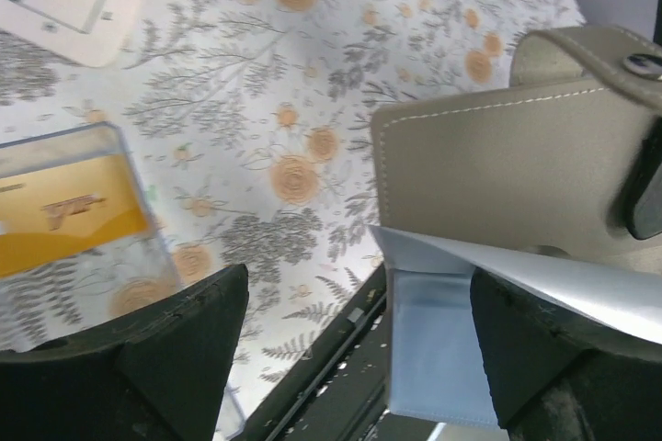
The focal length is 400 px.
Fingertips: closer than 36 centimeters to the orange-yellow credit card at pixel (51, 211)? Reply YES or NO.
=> YES
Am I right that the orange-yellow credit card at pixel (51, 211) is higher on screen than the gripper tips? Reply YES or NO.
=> YES
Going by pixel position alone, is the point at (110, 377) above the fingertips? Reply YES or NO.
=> NO
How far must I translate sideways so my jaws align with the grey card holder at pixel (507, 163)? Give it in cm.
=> Right by 4.5 centimeters
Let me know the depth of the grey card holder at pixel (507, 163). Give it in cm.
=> 11.5 centimeters
